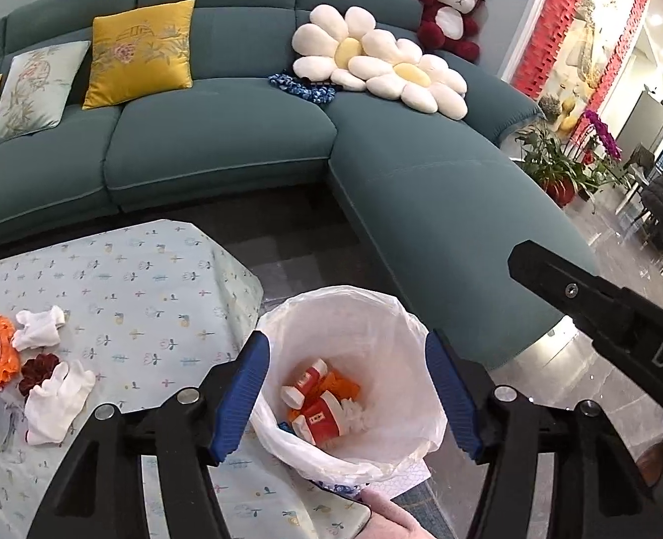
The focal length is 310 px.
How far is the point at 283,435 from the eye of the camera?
27.9 cm

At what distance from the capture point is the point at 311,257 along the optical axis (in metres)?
1.065

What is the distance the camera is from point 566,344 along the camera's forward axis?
3.477 ft

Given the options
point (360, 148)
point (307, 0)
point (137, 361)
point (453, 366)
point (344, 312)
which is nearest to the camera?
point (453, 366)

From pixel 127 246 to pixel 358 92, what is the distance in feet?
3.338

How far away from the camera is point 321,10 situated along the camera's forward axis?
3.242 feet

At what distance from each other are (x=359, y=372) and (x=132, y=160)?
2.483 feet

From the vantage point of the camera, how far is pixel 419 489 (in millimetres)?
648

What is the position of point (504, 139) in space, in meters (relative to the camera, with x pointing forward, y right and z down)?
(1.142, 0.772, -0.573)

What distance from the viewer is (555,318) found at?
634mm

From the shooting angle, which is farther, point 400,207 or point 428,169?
point 428,169

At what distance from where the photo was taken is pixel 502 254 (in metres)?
0.634

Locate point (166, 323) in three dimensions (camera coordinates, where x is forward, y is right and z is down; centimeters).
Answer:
(36.5, -21.8, 7.3)

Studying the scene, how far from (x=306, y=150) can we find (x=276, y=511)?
86.9cm

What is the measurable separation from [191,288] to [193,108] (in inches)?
26.51

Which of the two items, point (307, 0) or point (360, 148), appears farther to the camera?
point (307, 0)

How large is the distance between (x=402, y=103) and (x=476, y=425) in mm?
1226

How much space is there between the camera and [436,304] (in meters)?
0.596

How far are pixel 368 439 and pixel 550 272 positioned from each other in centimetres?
44.2

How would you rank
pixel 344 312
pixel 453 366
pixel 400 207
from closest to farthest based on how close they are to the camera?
1. pixel 453 366
2. pixel 344 312
3. pixel 400 207

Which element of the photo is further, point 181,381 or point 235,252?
point 235,252

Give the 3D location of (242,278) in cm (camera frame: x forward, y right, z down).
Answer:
(57.8, -17.1, 1.9)

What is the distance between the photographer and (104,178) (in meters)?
0.652
